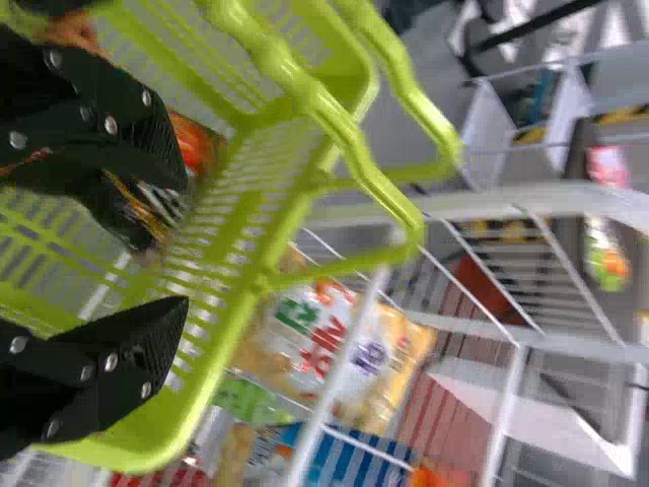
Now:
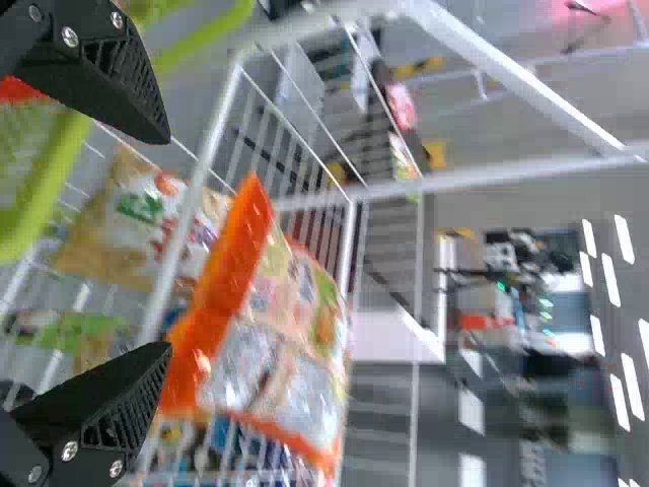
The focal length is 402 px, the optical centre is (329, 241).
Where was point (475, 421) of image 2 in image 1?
out of view
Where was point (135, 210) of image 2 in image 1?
[291, 317]
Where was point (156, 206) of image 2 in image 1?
[311, 315]
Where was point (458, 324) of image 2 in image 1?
out of view
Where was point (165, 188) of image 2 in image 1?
[324, 297]
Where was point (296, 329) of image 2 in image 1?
out of view
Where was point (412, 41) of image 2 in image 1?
[634, 79]
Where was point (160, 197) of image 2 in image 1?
[317, 306]
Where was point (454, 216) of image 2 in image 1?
out of view
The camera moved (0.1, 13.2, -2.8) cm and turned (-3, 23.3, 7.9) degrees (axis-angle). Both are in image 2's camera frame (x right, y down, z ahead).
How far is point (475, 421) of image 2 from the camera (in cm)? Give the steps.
In image 1: out of view, so can't triangulate
Depth ≈ 601.8 cm
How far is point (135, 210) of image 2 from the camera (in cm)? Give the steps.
In image 1: (291, 317)
Lens distortion: small
Corrected for the turn = (291, 317) rotated by (3, -23.3, -7.9) degrees = (122, 321)
Disparity in y = 321 - 210 = 111 px
Pixels from centre = 321 - 241 = 80 px
Depth = (focal length * move down - pixels from centre * move ahead) / disparity = (402 * 13.2 - 80 * (-2.8)) / 111 = (5306.4 - (-224)) / 111 = 5530.4 / 111 = 49.8 cm
